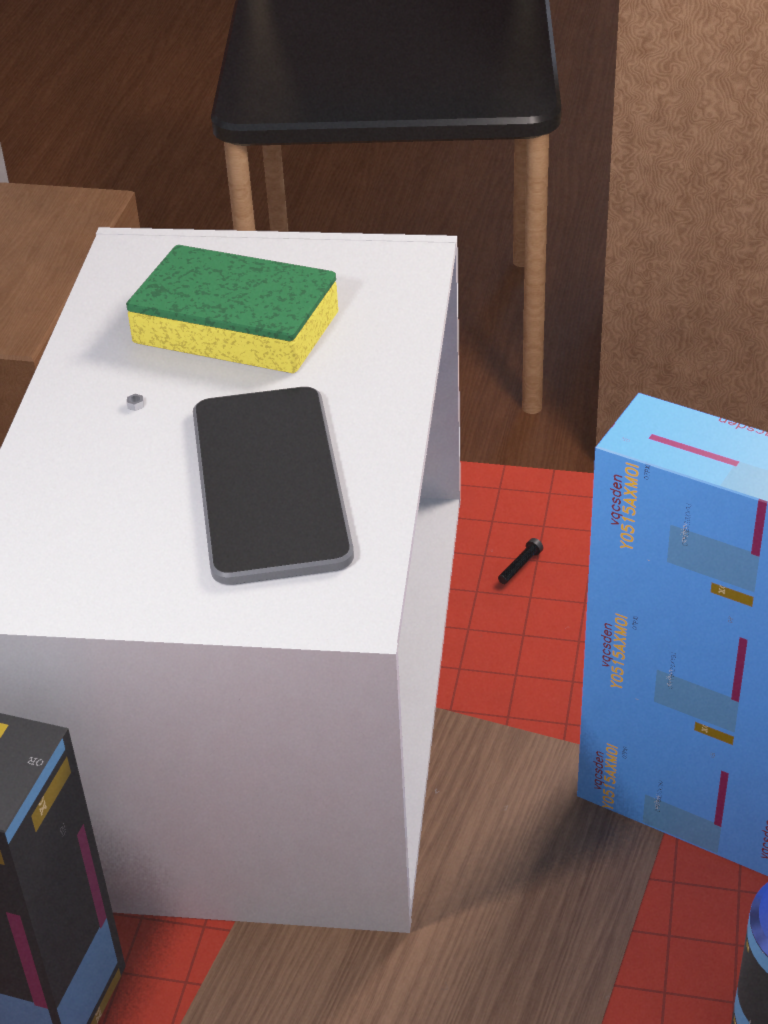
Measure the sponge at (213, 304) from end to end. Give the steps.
Real span ~ 12.0 cm
Endpoints: (136, 291), (328, 324)
Span in pixels = sqrt((328 - 136)**2 + (324 - 291)**2) = 195 px
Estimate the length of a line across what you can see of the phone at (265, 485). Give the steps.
Real span ~ 7.5 cm
Endpoints: (202, 493), (338, 476)
Span in pixels = sqrt((338 - 202)**2 + (493 - 476)**2) = 137 px
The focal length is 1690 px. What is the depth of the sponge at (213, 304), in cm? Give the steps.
Distance = focal length * real span / span in pixels = 1690 * 12.0 / 195 = 104.0 cm
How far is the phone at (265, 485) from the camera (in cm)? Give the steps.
Distance = focal length * real span / span in pixels = 1690 * 7.5 / 137 = 92.5 cm
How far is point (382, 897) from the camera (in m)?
0.97
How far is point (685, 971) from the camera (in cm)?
96.7
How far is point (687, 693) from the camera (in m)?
0.95
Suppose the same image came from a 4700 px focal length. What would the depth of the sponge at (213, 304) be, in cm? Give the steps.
Distance = focal length * real span / span in pixels = 4700 * 12.0 / 195 = 289.2 cm
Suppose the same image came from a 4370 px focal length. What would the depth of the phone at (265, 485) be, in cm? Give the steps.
Distance = focal length * real span / span in pixels = 4370 * 7.5 / 137 = 239.2 cm
